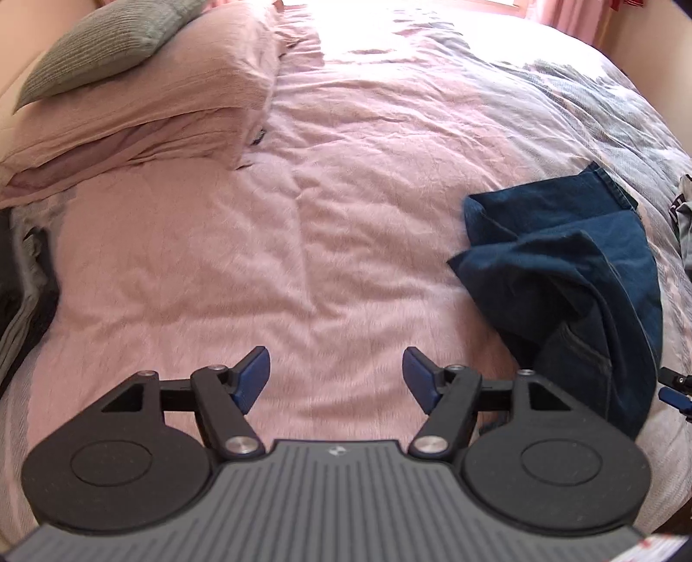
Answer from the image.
Question: which one closer to camera, the point at (130,250) or the point at (357,450)?
Answer: the point at (357,450)

Question: Pick the farther one: the point at (584,217) or the point at (289,25).
Answer: the point at (289,25)

Question: Guess how far the point at (401,140) is from the lens.
Answer: approx. 48.2 centimetres

Question: Quick one: depth of the point at (145,53)?
Answer: approx. 37.6 centimetres

Question: Has the point at (235,103) got more than 90 centimetres of space between it and the camera? Answer yes or no.
Answer: no

